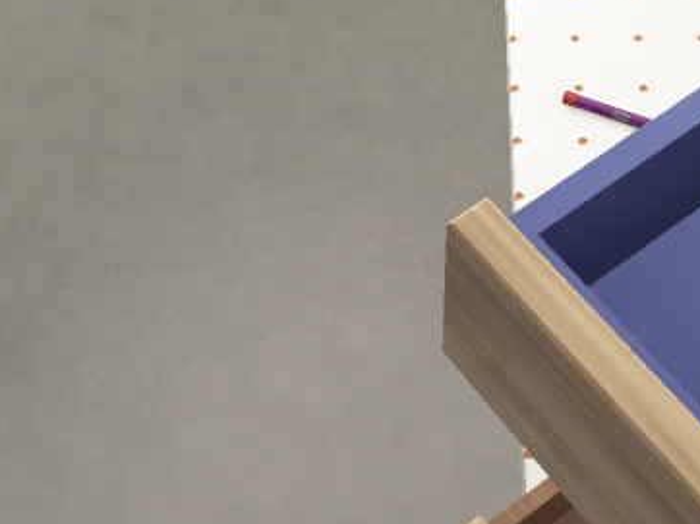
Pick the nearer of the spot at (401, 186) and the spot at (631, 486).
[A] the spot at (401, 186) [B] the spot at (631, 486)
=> [B] the spot at (631, 486)
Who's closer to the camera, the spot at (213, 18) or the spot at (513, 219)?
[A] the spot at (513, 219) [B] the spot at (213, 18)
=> [A] the spot at (513, 219)
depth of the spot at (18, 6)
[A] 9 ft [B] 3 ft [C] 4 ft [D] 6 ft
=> [D] 6 ft
